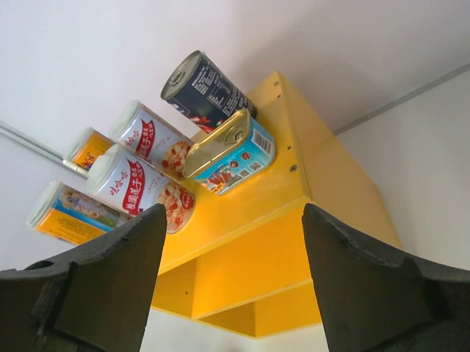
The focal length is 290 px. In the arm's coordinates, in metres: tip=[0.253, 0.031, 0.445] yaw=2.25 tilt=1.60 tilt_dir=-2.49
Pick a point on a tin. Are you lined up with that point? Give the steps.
Tin: pixel (123, 181)
Where the gripper would land, going straight down: (453, 341)
Offset right in the image ≈ -0.170 m
Offset up in the image ≈ 0.118 m
Image right, in the arm's axes = (cos(yaw), sin(yaw)) = (cos(2.25), sin(2.25)) = (-0.628, 0.778)
Image up, in the arm's axes = (-sin(yaw), cos(yaw)) = (-0.778, -0.628)
Move = offset right × image right + offset up × image up = -0.170 × (-0.628, 0.778) + 0.118 × (-0.778, -0.628) = (0.015, -0.206) m
New position = tip + move = (0.253, 0.031) + (0.015, -0.206) = (0.268, -0.175) m
Length of the move = √(0.015² + (-0.206)²) = 0.207 m
Lined up (within 0.02 m)? 0.207 ≥ 0.02, so no
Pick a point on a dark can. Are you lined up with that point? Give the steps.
Dark can: pixel (196, 89)
Where the gripper would land, going straight down: (453, 341)
Offset right in the image ≈ -0.071 m
Offset up in the image ≈ 0.205 m
Image right, in the arm's axes = (cos(yaw), sin(yaw)) = (cos(2.25), sin(2.25)) = (-0.628, 0.778)
Image up, in the arm's axes = (-sin(yaw), cos(yaw)) = (-0.778, -0.628)
Move = offset right × image right + offset up × image up = -0.071 × (-0.628, 0.778) + 0.205 × (-0.778, -0.628) = (-0.115, -0.184) m
New position = tip + move = (0.253, 0.031) + (-0.115, -0.184) = (0.138, -0.153) m
Length of the move = √((-0.115)² + (-0.184)²) = 0.217 m
Lined up (within 0.02 m)? 0.217 ≥ 0.02, so no
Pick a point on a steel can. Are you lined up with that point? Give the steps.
Steel can: pixel (239, 149)
Where the gripper would land, going straight down: (453, 341)
Offset right in the image ≈ -0.049 m
Offset up in the image ≈ 0.124 m
Image right, in the arm's axes = (cos(yaw), sin(yaw)) = (cos(2.25), sin(2.25)) = (-0.628, 0.778)
Image up, in the arm's axes = (-sin(yaw), cos(yaw)) = (-0.778, -0.628)
Move = offset right × image right + offset up × image up = -0.049 × (-0.628, 0.778) + 0.124 × (-0.778, -0.628) = (-0.066, -0.116) m
New position = tip + move = (0.253, 0.031) + (-0.066, -0.116) = (0.187, -0.085) m
Length of the move = √((-0.066)² + (-0.116)²) = 0.133 m
Lined up (within 0.02 m)? 0.133 ≥ 0.02, so no
